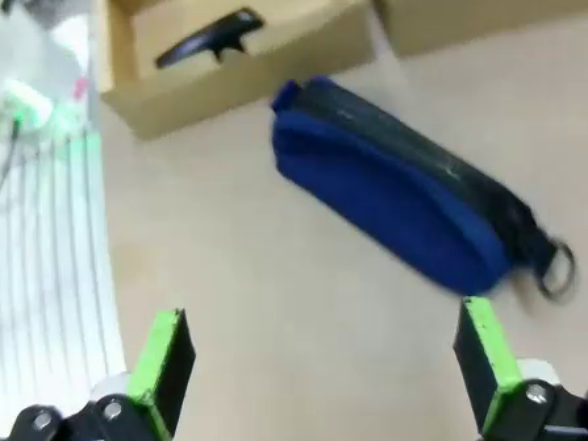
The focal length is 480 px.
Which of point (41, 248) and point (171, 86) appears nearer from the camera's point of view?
point (171, 86)

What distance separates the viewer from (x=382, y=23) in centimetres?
41.4

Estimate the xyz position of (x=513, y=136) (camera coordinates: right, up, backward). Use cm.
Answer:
(19.1, 7.1, -38.2)

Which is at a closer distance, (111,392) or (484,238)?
(111,392)

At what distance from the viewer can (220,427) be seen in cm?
35.5

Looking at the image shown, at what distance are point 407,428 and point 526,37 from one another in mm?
371

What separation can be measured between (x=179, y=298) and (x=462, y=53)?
340 mm

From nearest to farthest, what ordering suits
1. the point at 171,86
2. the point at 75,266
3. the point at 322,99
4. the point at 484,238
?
the point at 484,238 < the point at 322,99 < the point at 171,86 < the point at 75,266

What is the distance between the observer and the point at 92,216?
60.2 centimetres

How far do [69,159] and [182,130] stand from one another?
289mm

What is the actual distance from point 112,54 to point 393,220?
293mm

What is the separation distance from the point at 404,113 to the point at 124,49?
11.26 inches

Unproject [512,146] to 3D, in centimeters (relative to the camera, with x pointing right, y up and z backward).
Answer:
(18.7, 6.1, -37.9)

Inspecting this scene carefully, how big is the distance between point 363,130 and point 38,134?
21.95 inches

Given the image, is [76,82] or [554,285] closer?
[554,285]

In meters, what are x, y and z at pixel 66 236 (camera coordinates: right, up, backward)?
(-0.308, -0.024, -0.601)

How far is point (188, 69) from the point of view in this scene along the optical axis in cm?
37.6

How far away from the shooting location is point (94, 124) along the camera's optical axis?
2.130 feet

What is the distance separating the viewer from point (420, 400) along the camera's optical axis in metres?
0.334

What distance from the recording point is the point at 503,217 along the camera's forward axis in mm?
283

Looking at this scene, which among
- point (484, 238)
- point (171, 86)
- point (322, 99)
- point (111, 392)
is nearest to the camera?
point (111, 392)

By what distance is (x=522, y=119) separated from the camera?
1.262 feet

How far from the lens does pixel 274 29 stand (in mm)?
367
